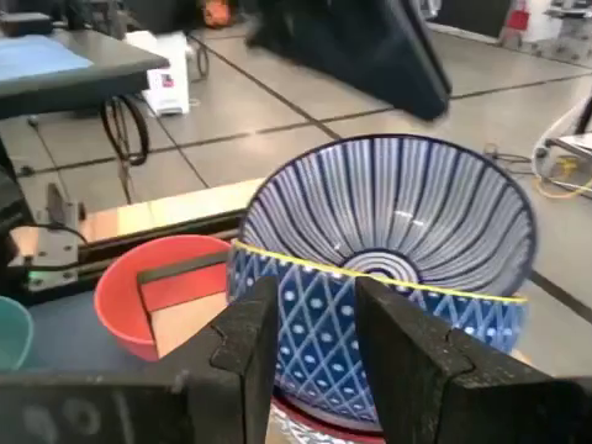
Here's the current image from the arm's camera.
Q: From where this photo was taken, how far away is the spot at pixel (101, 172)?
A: 2.3 m.
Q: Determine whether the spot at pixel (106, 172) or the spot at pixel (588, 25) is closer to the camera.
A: The spot at pixel (106, 172).
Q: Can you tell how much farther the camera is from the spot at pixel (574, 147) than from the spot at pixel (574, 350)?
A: 1.2 m.
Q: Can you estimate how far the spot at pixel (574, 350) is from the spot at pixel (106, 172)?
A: 2.4 m.
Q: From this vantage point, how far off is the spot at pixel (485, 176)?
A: 0.2 m.
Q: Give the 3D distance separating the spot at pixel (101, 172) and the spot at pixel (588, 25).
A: 4.3 m.
